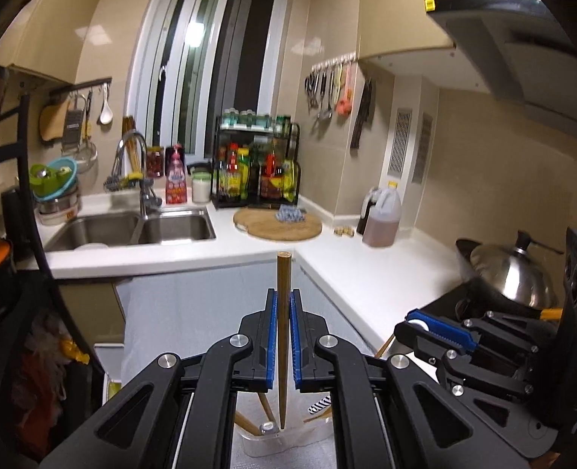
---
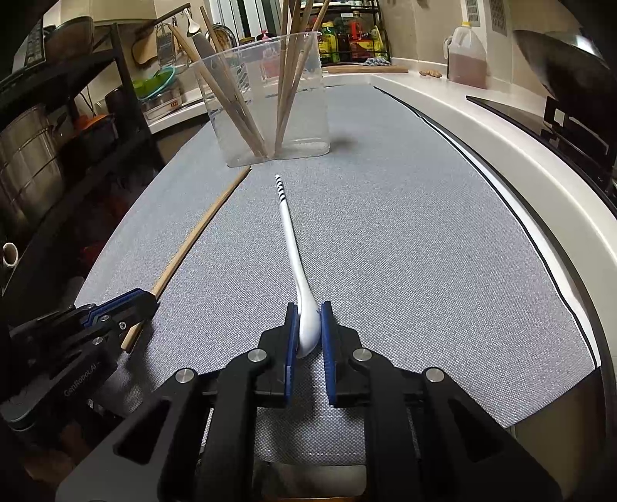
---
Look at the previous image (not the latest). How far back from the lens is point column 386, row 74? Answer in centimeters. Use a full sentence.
From where the picture was taken, point column 386, row 74 is about 72.3 centimeters away.
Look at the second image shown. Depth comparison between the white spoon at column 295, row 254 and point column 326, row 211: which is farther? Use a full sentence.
Given the white spoon at column 295, row 254 and point column 326, row 211, the farther one from the lens is point column 326, row 211.
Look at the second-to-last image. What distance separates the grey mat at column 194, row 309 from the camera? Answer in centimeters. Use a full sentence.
The distance between the camera and the grey mat at column 194, row 309 comes out to 48.9 centimeters.
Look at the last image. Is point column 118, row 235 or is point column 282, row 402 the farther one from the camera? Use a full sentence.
Between point column 282, row 402 and point column 118, row 235, the one that lies farther from the camera is point column 118, row 235.
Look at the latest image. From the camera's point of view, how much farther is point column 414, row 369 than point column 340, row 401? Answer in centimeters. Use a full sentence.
The depth of point column 414, row 369 exceeds that of point column 340, row 401 by 3.7 centimeters.
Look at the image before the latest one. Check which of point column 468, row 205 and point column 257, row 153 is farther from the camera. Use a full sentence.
From the camera's viewpoint, the farther of point column 468, row 205 and point column 257, row 153 is point column 257, row 153.
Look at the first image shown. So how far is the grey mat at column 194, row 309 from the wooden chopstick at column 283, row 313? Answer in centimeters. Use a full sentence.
The distance separating the grey mat at column 194, row 309 and the wooden chopstick at column 283, row 313 is roughly 45.7 centimeters.
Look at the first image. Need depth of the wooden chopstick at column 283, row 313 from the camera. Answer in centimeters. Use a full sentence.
From the look of it, the wooden chopstick at column 283, row 313 is 11.2 centimeters from the camera.
